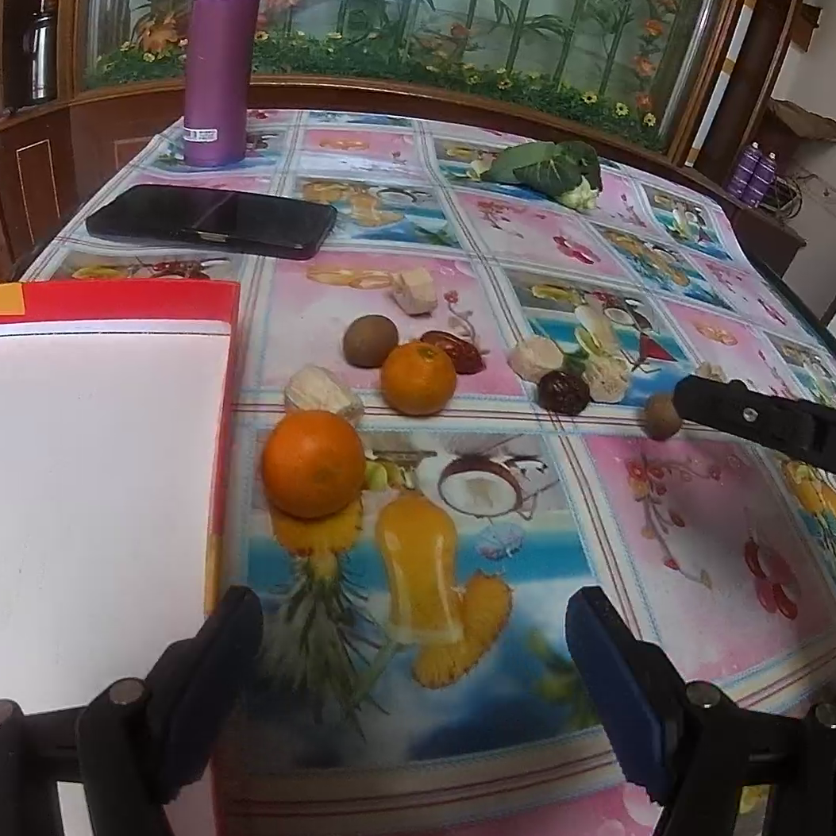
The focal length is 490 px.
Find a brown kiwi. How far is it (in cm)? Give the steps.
Position in the image: (369, 341)
Edge pixels: (370, 314), (370, 369)
Apparent span = 369 − 314 = 55 px
Physical span ≈ 2.5 cm
Depth = focal length × physical span ÷ apparent span = 490 × 2.5 ÷ 55 = 22.3 cm
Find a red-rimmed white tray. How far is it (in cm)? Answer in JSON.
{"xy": [117, 299], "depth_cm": 18.8}
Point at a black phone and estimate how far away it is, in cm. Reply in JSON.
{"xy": [213, 220], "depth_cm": 26.9}
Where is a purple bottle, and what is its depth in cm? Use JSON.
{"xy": [222, 63], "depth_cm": 29.8}
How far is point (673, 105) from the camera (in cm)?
105.1
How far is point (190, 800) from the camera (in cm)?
9.7
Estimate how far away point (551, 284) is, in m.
0.31
